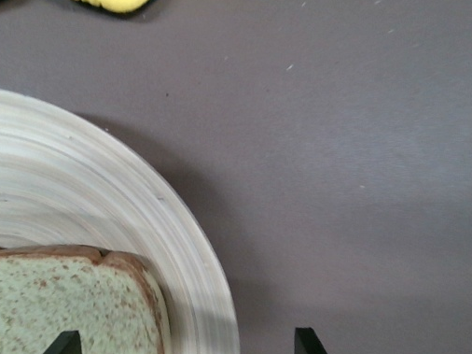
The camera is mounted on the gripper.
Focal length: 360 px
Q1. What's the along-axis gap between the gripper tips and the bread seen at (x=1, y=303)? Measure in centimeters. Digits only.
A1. 3.7

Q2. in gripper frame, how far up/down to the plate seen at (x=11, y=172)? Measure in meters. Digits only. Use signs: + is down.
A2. -0.073

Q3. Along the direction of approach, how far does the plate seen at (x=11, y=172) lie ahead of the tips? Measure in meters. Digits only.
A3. 0.044

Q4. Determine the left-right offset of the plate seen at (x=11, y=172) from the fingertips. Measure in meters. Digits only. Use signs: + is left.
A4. 0.099

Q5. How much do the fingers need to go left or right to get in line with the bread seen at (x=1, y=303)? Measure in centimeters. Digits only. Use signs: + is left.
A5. 10.6

